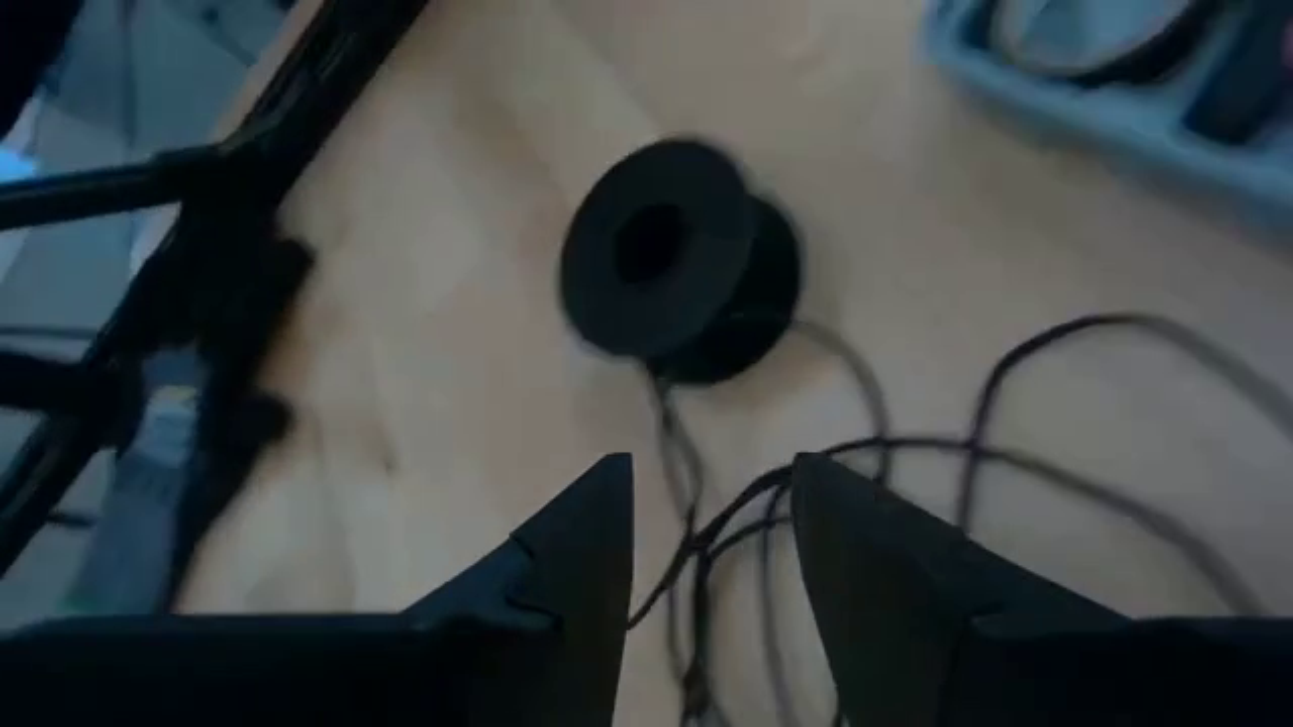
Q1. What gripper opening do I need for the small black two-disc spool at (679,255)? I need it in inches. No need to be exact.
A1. 3 in.

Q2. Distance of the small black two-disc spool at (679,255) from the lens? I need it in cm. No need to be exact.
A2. 18 cm.

